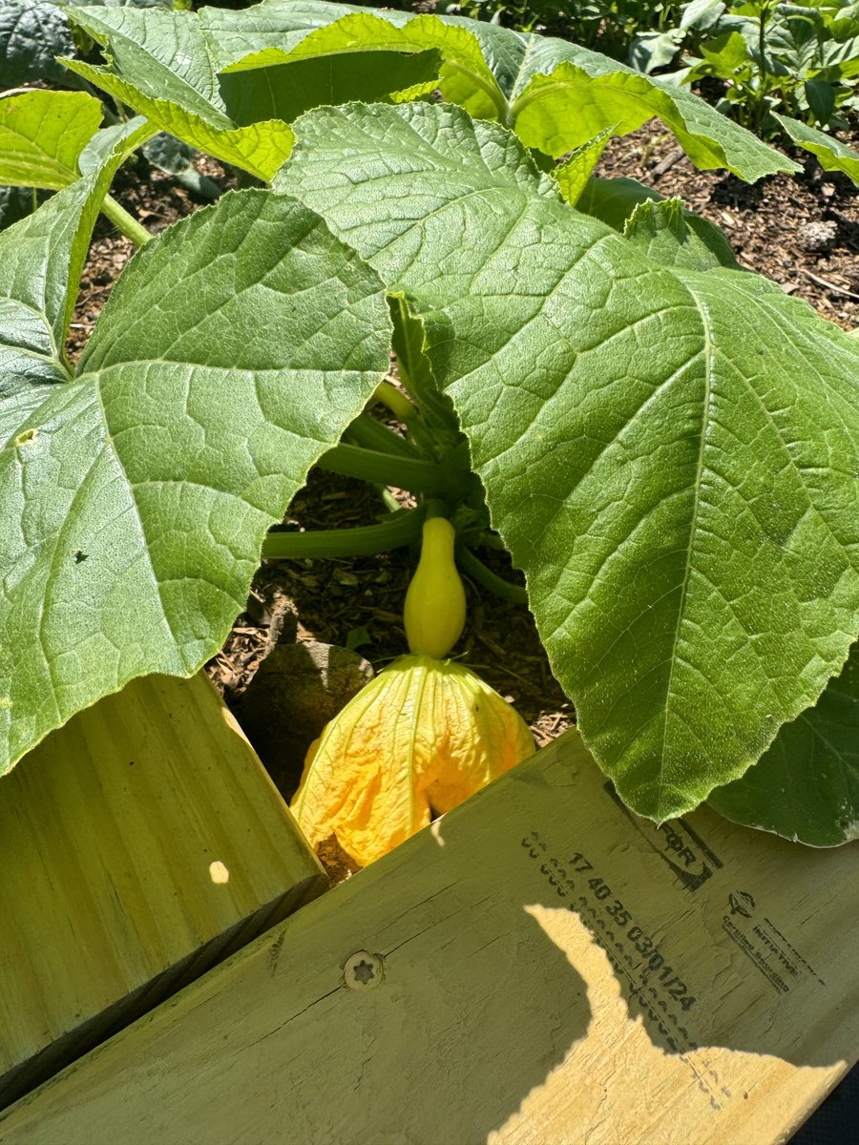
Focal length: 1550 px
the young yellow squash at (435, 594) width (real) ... 2.8 cm.
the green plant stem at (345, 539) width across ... 1.3 cm.
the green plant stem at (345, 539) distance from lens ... 76.6 cm.
